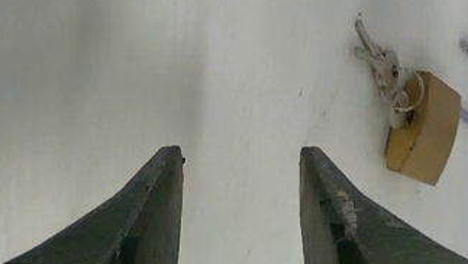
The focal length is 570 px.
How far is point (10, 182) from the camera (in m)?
0.17
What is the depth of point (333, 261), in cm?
8.9
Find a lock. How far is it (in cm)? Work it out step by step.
Pixel: (419, 145)
Opposite edges: (408, 175), (441, 79)
Span in the image = √((441 − 408)² + (175 − 79)²) = 102 px
Physical span ≈ 5.6 cm
Distance = focal length × physical span ÷ span in the image = 570 × 5.6 ÷ 102 = 31.3 cm
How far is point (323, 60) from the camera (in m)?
0.26
